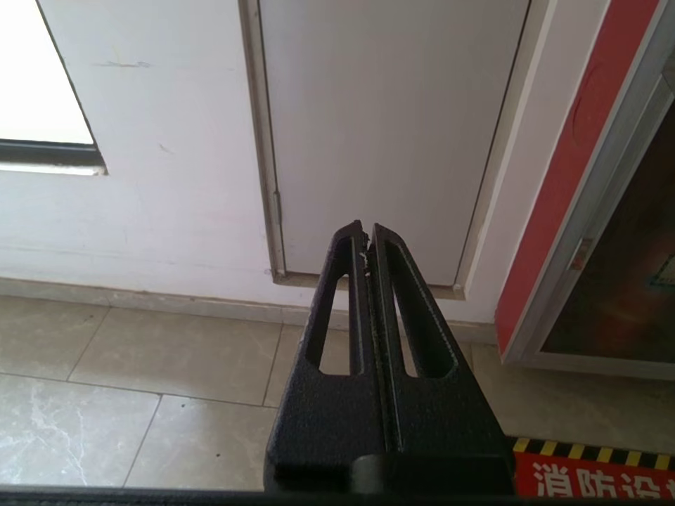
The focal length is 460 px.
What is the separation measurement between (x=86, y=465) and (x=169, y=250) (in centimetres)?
60.4

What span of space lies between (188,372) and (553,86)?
3.874 feet

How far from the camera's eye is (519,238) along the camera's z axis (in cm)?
113.6

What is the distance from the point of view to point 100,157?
1.170 metres

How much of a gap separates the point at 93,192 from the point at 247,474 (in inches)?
32.98

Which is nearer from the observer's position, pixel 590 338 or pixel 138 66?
pixel 138 66

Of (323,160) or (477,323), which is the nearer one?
(323,160)

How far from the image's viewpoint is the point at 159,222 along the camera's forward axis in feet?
4.089

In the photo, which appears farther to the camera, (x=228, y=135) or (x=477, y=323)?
(x=477, y=323)

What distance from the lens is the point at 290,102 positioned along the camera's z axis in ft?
3.293

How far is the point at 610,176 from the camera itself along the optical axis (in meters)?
0.802

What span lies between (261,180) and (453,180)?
0.460m

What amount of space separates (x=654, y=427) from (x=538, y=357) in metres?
0.397

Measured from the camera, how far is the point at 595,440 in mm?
1205

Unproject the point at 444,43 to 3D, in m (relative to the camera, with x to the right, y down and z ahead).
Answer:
(0.206, -0.403, 0.885)

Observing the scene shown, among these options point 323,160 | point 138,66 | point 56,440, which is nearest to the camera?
point 138,66

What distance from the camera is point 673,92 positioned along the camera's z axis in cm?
69.6

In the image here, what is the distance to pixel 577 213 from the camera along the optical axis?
862 millimetres

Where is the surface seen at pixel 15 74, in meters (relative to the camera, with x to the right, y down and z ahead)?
(-0.768, -0.425, 1.070)

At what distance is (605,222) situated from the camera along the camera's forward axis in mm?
866

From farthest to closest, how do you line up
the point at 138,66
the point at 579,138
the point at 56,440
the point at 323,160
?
the point at 56,440
the point at 323,160
the point at 138,66
the point at 579,138

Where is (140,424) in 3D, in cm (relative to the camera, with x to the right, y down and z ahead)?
(-53.7, 46.8, 123.2)

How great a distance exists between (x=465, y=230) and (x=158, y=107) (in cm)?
79.3
